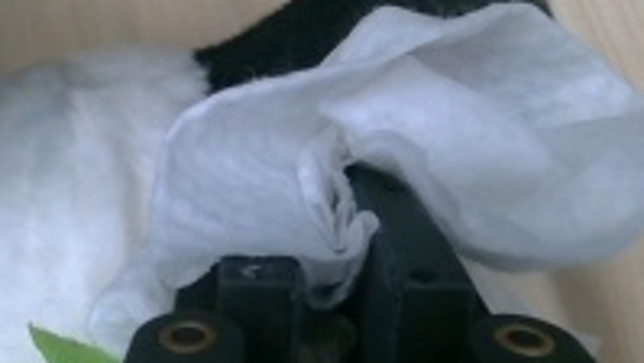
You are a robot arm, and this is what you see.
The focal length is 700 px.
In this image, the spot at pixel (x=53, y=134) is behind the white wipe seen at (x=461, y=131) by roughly 22 mm.
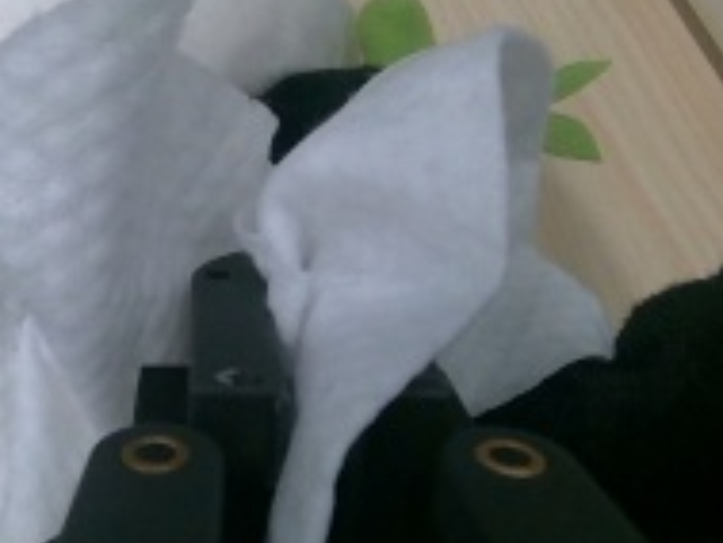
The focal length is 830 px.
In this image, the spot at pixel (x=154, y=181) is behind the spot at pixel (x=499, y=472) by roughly 26 mm.
